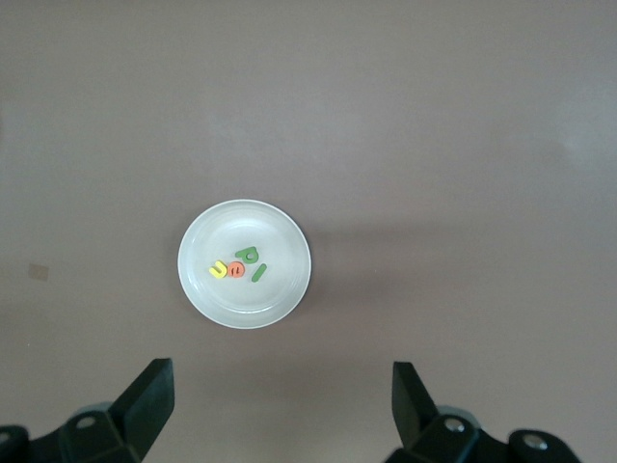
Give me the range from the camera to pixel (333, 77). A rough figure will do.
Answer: 54 cm
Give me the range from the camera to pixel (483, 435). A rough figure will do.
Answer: 10 cm
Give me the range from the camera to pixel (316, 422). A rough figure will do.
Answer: 62 cm
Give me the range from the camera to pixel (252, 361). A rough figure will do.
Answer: 61 cm
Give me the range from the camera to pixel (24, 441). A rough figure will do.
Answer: 10 cm
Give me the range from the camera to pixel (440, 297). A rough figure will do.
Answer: 60 cm
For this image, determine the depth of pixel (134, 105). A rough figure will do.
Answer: 54 cm
